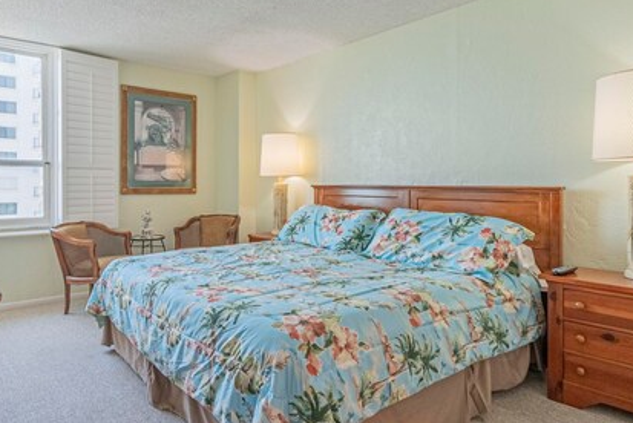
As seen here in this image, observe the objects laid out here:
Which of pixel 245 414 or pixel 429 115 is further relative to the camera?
pixel 429 115

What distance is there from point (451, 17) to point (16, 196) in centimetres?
415

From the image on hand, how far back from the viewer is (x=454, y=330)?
2.27 meters

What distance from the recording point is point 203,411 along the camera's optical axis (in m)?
2.08

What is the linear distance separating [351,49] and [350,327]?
3.07 meters

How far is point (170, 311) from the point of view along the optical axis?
2134 mm

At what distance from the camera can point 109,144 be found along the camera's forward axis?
177 inches

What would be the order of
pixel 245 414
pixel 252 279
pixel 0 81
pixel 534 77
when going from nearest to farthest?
pixel 245 414, pixel 252 279, pixel 534 77, pixel 0 81

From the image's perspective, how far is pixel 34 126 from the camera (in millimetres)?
4059

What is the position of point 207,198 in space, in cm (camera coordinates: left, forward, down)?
(136, 547, -16)

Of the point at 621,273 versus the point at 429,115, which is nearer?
the point at 621,273

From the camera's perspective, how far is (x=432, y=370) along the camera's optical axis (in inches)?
82.8

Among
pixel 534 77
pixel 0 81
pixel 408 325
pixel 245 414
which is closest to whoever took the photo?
pixel 245 414

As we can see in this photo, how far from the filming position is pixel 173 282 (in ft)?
7.68

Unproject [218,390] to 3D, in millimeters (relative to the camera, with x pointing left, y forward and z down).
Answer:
(392, 1777, 699)

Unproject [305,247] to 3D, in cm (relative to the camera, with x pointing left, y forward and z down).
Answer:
(10, 364, 28)

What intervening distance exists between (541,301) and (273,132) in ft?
10.3

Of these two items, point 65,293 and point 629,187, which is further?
point 65,293

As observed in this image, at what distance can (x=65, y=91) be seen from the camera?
4101mm

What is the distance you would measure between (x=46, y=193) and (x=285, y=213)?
94.9 inches

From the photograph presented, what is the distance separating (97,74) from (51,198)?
1.35m

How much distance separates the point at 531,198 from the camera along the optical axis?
3086 millimetres

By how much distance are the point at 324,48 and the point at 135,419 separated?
138 inches
